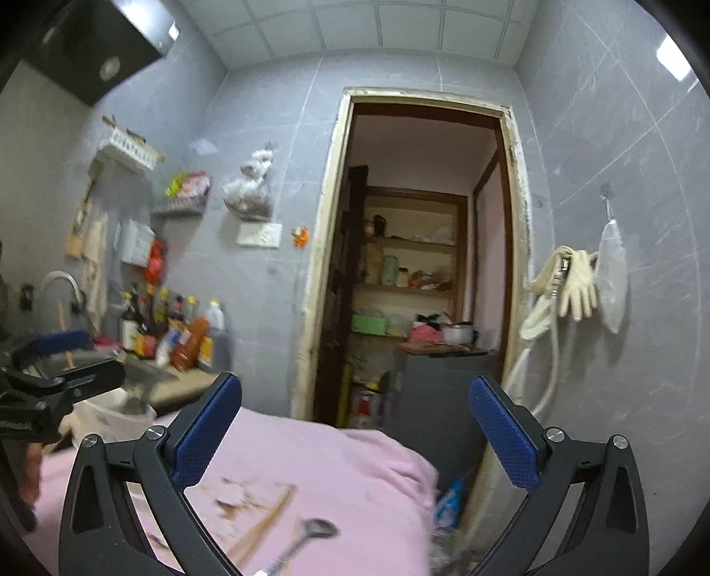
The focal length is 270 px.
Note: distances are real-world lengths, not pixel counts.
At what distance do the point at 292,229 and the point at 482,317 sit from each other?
134.4 centimetres

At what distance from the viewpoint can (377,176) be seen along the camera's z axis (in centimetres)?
216.3

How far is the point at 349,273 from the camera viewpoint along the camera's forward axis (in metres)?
1.748

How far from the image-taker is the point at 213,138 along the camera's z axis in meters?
1.022

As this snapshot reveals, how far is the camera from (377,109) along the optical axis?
1.029 m

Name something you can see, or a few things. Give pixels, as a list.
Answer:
- spoon (309, 533)

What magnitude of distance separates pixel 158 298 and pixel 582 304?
1437mm

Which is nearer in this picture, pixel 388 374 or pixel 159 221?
pixel 159 221

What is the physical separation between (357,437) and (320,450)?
0.086 m

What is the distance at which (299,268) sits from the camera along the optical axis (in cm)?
89.4

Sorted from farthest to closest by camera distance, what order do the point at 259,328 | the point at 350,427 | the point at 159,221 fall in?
the point at 350,427 > the point at 159,221 > the point at 259,328

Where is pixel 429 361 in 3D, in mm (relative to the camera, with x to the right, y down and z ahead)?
(342, 290, 1151)

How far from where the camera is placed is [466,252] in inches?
78.35

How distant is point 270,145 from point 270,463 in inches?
42.95

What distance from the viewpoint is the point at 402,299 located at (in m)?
2.157

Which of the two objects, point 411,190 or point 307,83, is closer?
point 307,83

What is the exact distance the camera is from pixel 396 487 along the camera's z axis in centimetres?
33.1

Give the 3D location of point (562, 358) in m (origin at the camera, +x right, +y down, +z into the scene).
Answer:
(0.654, 0.194, 0.647)
